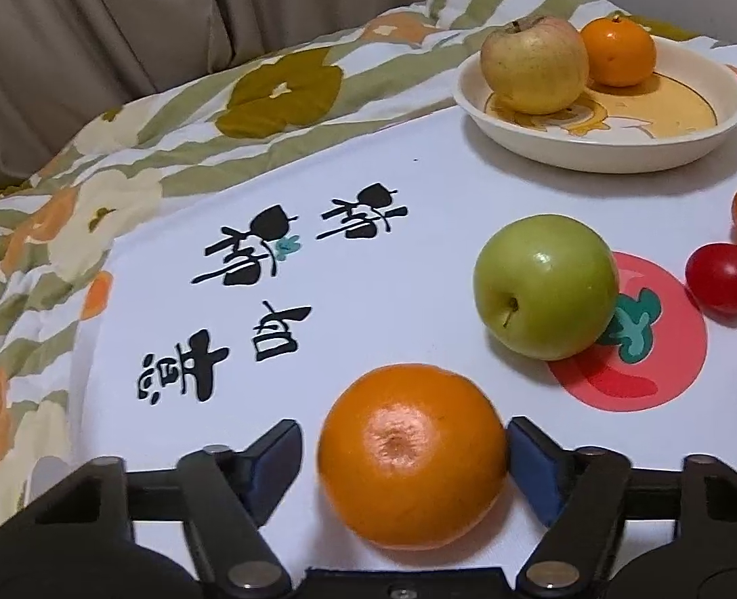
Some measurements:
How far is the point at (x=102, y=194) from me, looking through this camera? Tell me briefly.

It's roughly 33.1 inches from the lens.

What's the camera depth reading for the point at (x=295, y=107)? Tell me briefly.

33.8 inches.

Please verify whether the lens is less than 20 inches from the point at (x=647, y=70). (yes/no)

yes

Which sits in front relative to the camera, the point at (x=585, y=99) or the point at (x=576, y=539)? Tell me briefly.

Closer: the point at (x=576, y=539)

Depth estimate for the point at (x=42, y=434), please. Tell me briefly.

Somewhere near 19.9 inches.

